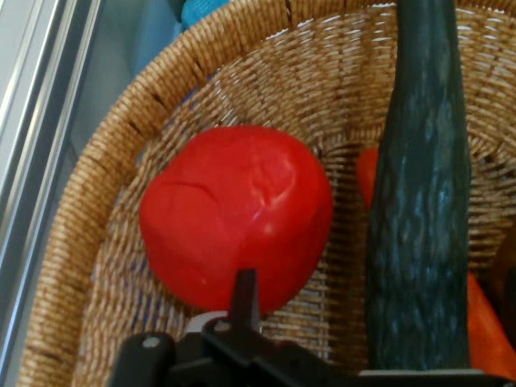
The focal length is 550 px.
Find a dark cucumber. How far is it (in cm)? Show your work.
Pixel: (420, 198)
Opposite edges: (377, 169), (469, 170)
Size in the image = √((469 - 377)² + (170 - 169)²) = 92 px
Actual size ≈ 3.1 cm
Depth = focal length × actual size / size in the image = 550 × 3.1 / 92 = 18.5 cm
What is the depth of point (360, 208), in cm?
26.3
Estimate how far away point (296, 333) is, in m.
0.25
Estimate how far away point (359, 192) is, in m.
0.26
